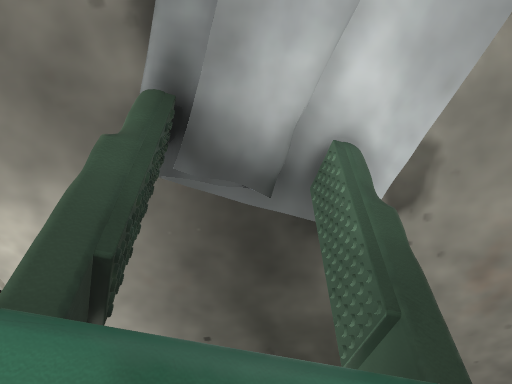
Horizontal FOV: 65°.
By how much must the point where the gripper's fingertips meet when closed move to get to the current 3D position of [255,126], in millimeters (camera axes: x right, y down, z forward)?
(2, 0, -15)

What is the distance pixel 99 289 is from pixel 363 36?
0.320 feet

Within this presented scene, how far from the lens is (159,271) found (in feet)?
0.59

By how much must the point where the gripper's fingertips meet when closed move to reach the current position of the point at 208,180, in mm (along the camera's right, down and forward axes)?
(-14, 17, 1)

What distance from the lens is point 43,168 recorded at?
0.482ft

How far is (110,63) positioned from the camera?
0.12 metres

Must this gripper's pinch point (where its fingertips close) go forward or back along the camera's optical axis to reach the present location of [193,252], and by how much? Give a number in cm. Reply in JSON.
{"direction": "forward", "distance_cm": 2.7}

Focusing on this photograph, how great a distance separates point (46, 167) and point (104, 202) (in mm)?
83

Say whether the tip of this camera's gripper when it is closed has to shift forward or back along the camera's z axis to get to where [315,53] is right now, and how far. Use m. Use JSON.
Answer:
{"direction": "back", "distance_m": 0.031}

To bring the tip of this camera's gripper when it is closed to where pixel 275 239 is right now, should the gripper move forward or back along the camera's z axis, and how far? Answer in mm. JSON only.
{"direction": "forward", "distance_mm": 23}

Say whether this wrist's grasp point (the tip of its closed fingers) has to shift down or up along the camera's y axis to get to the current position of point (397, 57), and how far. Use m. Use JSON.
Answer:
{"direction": "up", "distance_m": 0.019}

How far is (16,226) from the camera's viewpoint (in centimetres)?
16.4

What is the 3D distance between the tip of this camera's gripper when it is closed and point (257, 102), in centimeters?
2.0

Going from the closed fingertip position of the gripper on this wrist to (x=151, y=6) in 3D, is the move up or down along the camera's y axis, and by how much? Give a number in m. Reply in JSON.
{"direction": "up", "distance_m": 0.031}

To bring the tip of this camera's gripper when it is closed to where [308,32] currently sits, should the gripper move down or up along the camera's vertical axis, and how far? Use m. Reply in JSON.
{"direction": "up", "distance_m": 0.022}

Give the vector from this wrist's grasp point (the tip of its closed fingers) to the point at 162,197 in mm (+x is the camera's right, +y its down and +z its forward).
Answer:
(-33, 23, 10)

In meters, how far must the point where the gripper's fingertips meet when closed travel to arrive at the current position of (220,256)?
0.06

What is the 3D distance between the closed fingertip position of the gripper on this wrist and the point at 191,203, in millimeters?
36

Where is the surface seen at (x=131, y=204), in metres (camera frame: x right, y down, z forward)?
(-0.025, 0.003, 0.082)

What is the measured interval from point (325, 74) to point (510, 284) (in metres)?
0.14
